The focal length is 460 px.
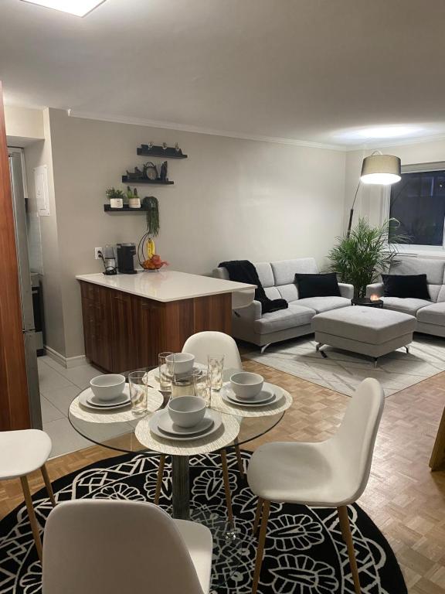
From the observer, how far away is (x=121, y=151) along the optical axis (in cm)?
451

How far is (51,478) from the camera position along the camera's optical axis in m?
2.59

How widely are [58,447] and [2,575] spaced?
106 cm

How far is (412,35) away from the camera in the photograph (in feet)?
8.29

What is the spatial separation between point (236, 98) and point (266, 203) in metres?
2.14

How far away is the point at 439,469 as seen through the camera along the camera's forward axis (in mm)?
2684

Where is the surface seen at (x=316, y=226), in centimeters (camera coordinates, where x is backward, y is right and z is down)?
(-654, 134, -101)

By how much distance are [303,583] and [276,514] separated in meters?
0.43

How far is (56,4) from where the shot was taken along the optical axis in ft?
6.50

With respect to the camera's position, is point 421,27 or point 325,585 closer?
point 325,585

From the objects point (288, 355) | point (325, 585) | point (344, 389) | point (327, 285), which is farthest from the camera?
point (327, 285)

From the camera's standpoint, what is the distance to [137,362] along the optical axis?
3.73m

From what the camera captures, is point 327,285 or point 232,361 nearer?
point 232,361

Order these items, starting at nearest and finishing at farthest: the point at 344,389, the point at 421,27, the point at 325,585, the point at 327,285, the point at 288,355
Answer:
the point at 325,585, the point at 421,27, the point at 344,389, the point at 288,355, the point at 327,285

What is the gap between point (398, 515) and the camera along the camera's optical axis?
2.28m

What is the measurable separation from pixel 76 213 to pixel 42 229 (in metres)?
0.50

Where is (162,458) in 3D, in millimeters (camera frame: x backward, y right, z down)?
(-2256, -296, 795)

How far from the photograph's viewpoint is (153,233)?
479 centimetres

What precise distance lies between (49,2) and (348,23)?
145 cm

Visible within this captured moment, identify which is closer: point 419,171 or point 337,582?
point 337,582

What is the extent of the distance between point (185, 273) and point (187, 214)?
766 millimetres

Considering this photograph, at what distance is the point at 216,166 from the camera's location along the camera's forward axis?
5.25 meters

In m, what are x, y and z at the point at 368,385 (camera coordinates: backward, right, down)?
(-1.87, 0.60, 0.36)
